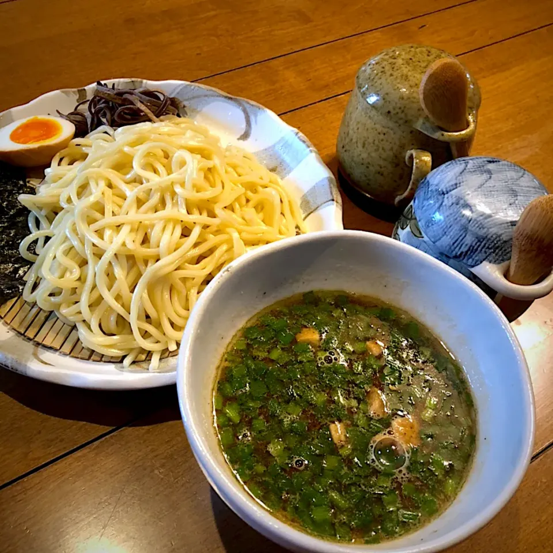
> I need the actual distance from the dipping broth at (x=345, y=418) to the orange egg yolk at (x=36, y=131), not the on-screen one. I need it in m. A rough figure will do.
0.28
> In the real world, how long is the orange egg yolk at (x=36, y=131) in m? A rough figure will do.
0.03
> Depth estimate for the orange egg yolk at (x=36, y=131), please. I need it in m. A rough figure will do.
0.49
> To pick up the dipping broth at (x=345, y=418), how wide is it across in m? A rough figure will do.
0.12
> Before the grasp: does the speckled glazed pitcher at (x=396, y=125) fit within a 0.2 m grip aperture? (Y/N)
Y
